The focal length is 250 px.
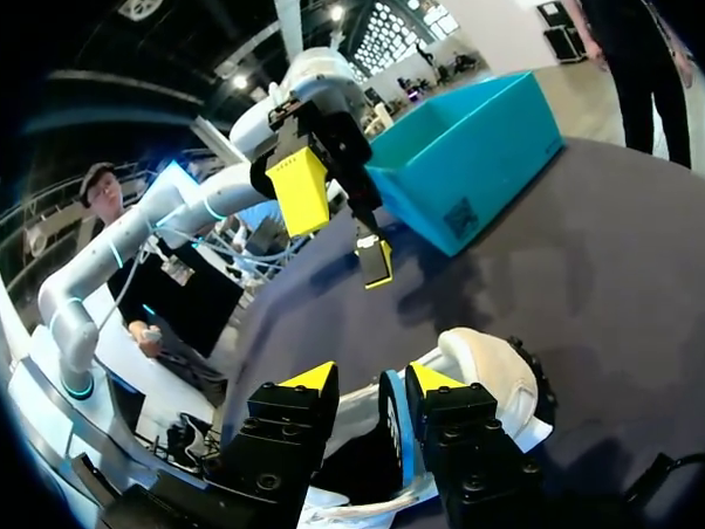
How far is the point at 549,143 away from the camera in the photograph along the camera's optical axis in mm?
260

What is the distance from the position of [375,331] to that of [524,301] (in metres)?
0.199

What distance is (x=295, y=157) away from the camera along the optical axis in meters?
0.108

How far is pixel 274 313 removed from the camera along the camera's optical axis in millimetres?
667

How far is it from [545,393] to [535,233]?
187 mm

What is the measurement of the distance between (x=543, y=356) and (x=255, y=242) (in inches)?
105.16

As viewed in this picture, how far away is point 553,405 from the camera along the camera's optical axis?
0.386 ft

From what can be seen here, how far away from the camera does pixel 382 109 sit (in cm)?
249.2

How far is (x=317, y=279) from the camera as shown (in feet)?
1.955

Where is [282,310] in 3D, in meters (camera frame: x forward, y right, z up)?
(0.635, -0.188, -0.122)

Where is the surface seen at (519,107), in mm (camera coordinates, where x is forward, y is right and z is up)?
(231, 224, 225)

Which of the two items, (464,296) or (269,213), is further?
(269,213)

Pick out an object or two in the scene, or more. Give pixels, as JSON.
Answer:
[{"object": "blue-edged tongue", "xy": [391, 425]}]

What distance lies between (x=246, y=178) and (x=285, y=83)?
0.625 feet

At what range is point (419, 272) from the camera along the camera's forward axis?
1.137ft

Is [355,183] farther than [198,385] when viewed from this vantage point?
No

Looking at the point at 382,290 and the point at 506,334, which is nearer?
the point at 506,334

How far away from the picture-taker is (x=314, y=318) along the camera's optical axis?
18.90 inches
